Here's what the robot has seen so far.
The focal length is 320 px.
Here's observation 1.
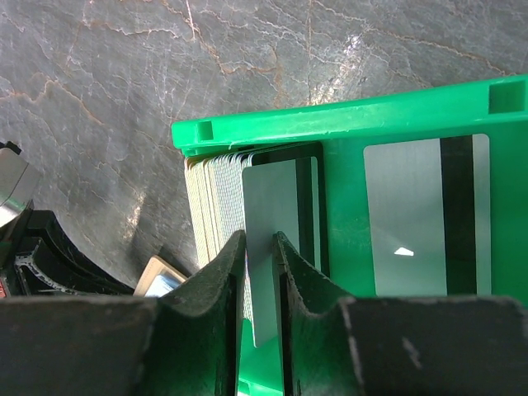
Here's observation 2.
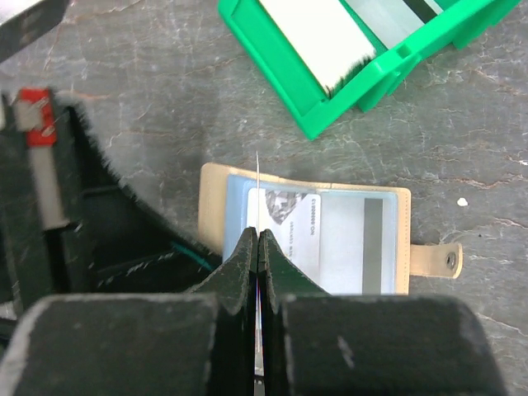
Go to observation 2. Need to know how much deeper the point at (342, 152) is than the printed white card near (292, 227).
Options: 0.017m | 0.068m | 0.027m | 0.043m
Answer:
0.043m
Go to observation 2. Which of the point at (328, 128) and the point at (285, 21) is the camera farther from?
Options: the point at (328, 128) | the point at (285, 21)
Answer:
the point at (328, 128)
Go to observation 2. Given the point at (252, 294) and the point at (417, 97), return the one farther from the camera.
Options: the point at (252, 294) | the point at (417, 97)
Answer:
the point at (417, 97)
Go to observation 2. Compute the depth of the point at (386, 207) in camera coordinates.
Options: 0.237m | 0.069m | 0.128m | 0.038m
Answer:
0.237m
